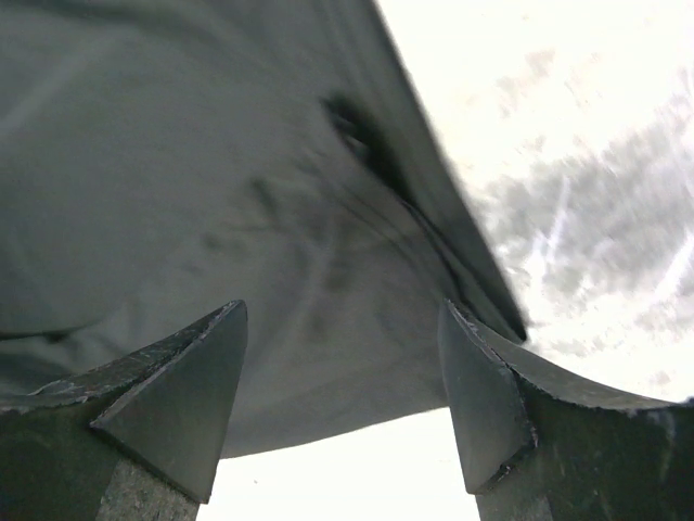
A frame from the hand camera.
**Question:** How far off is the surface at x=482, y=371 from whoever took this picture in inches? Leave out the unit.
**Answer:** 3.8

**Question:** How far off is the surface at x=575, y=78 from whoever took this picture in inches? Leave out the unit.
**Answer:** 5.7

**Question:** How far off is the surface at x=226, y=50 from whoever took this picture in inches? Leave out the unit.
**Answer:** 7.2

**Question:** How far off is the surface at x=509, y=497 from whoever took this picture in inches? Leave out the unit.
**Answer:** 3.1

**Question:** How far off is the surface at x=225, y=66 from whoever took this picture in inches? Leave out the unit.
**Answer:** 7.3

**Question:** How far off is the surface at x=435, y=346 from whoever took this picture in inches? Leave out the unit.
**Answer:** 7.8

